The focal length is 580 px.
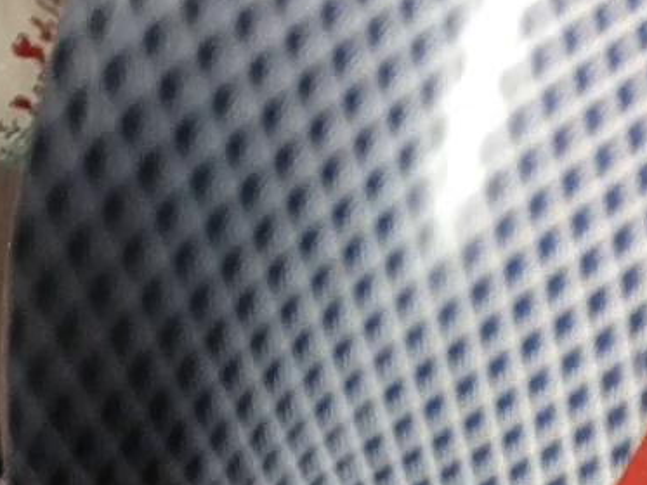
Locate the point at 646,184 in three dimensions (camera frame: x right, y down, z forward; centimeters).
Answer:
(2.6, -0.5, 4.3)

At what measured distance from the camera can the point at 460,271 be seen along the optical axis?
4.7cm

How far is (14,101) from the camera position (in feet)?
0.72

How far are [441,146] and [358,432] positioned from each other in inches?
0.99

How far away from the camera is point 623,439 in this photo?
0.05 m

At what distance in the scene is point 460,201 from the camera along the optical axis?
0.05 metres

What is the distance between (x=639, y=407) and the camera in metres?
0.05

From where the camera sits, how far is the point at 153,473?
0.05m

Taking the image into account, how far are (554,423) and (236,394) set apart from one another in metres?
0.03

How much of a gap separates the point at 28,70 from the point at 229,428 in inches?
8.90

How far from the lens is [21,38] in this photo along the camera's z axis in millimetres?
212

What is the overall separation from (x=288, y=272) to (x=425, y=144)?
0.049 ft

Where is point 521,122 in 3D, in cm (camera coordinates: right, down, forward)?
(1.6, -1.0, 4.4)

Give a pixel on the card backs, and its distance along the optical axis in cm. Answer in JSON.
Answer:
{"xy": [389, 264], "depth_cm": 4.7}

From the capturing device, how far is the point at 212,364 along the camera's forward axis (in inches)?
1.83
